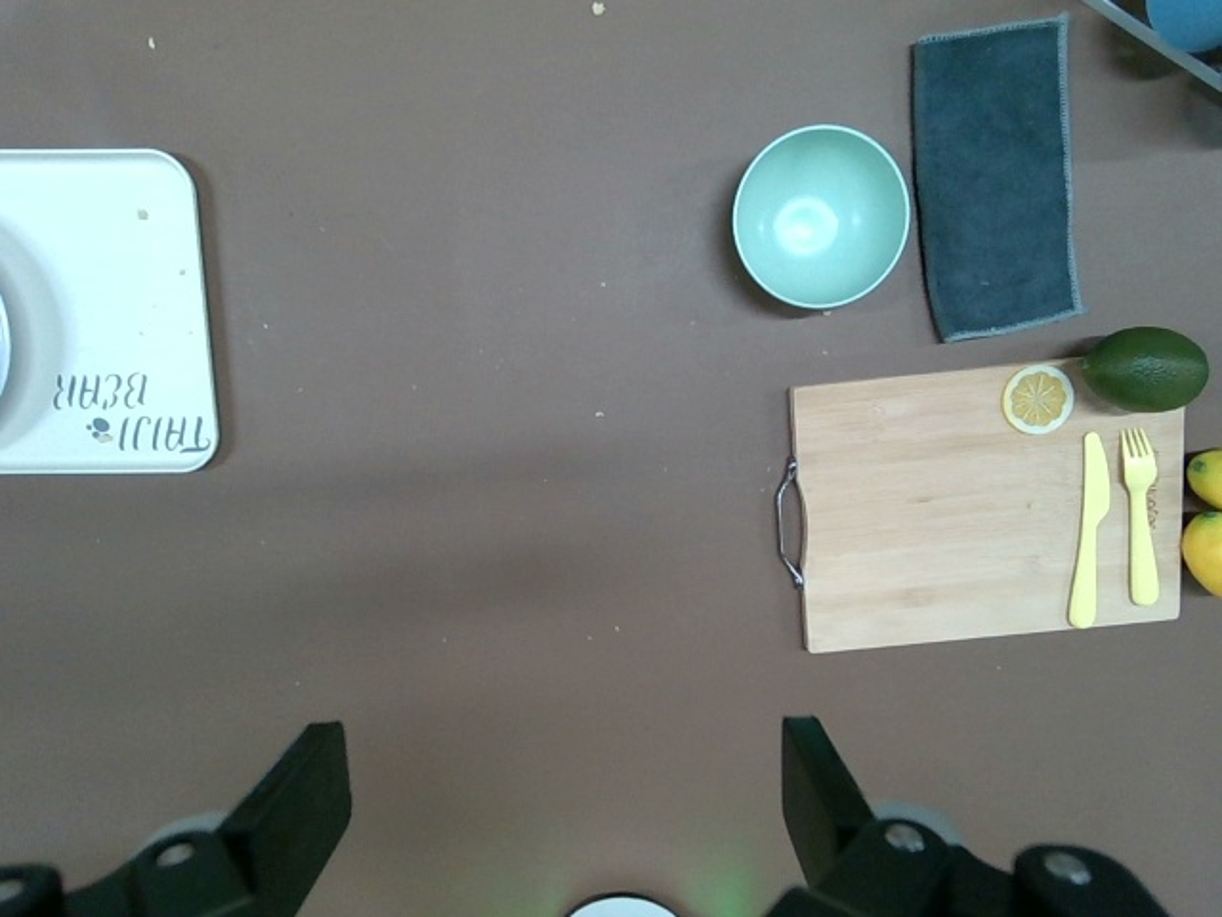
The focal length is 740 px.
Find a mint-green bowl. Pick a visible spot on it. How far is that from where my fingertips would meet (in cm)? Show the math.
Where the fingertips would meet: pixel (566, 730), depth ≈ 16.4 cm
Mint-green bowl: pixel (821, 201), depth ≈ 58.5 cm
Ahead = object depth - fingertip depth = 58.5 - 16.4 = 42.1 cm
Right of the fingertips ≈ 17.5 cm
Down from the fingertips ≈ -26.6 cm
Straight-line distance = sqrt(ahead^2 + right^2 + down^2) = sqrt(42.1^2 + 17.5^2 + (-26.6)^2) = 52.8 cm
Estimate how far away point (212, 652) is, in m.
0.673
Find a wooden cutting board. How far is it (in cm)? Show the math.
Position in the image: (940, 511)
Opposite edges: (805, 519), (1183, 484)
Size in pixels = sqrt((1183 - 805)^2 + (519 - 484)^2) = 380 px
Actual size ≈ 32.7 cm
Distance from the camera = focal length * actual size / size in pixels = 740 * 32.7 / 380 = 63.7 cm
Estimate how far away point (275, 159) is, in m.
0.600
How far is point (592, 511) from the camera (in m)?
0.645
